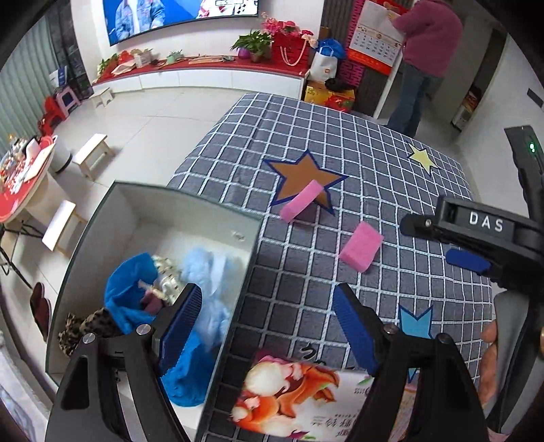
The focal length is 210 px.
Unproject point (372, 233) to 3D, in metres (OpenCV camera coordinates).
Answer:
(0.161, 0.001, 0.294)

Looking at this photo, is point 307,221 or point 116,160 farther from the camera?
point 116,160

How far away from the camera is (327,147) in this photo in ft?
1.339

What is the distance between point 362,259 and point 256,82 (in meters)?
1.612

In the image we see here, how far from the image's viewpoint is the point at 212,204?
8.46 inches

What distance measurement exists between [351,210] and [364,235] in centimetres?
6.2

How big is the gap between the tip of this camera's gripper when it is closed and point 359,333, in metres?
0.068

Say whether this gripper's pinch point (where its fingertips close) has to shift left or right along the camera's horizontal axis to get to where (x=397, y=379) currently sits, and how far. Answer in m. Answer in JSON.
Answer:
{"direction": "right", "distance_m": 0.042}

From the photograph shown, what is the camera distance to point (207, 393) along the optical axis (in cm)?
13.1

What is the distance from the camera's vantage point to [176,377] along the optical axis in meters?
0.157

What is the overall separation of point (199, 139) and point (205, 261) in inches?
47.02

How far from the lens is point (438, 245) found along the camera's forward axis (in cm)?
31.2

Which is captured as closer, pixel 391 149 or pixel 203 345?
pixel 203 345

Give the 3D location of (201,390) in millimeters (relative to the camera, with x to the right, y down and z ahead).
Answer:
(-68, 164, 163)

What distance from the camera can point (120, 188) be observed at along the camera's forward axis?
223mm

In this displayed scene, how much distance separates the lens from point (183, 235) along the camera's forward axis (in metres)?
0.291

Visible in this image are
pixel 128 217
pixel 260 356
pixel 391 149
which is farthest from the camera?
pixel 391 149

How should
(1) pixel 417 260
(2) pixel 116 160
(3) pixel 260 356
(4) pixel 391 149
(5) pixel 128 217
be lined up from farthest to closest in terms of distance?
(2) pixel 116 160 → (4) pixel 391 149 → (1) pixel 417 260 → (5) pixel 128 217 → (3) pixel 260 356

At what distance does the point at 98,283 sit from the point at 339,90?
169.8 centimetres

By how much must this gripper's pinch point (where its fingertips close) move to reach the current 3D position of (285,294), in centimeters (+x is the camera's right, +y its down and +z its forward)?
(2.4, 4.8, 13.9)

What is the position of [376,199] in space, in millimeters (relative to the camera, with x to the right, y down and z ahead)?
(204, -62, 348)

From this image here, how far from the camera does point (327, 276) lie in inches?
11.14

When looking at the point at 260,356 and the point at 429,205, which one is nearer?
the point at 260,356

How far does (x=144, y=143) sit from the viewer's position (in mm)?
1182

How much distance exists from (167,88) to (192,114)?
0.785m

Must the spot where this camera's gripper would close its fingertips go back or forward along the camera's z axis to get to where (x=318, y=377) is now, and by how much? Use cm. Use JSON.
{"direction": "forward", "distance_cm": 3.8}

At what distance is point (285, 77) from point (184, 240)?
1497mm
